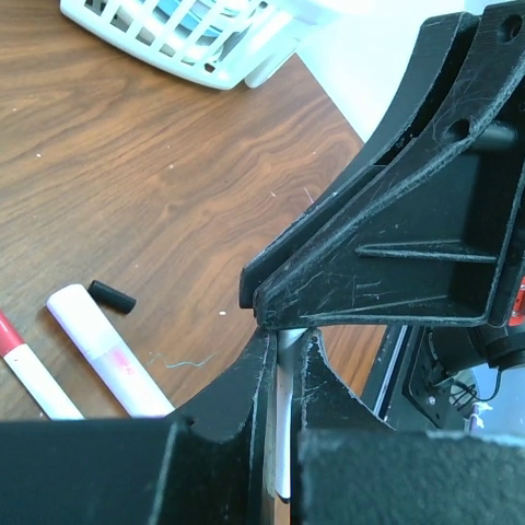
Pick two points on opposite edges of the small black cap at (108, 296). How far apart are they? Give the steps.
Real size ≈ 3.1 cm
Opposite edges: (89, 287), (133, 309)
Size in pixels = √((133 - 89)² + (309 - 287)²) = 49 px
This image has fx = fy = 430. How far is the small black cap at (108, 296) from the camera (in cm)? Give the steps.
Depth = focal length × real size / size in pixels = 430 × 3.1 / 49 = 27.2 cm
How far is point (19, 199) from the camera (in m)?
0.275
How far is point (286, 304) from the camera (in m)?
0.128
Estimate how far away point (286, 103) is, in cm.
56.4
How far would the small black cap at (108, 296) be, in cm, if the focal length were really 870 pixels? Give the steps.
Depth = focal length × real size / size in pixels = 870 × 3.1 / 49 = 55.0 cm
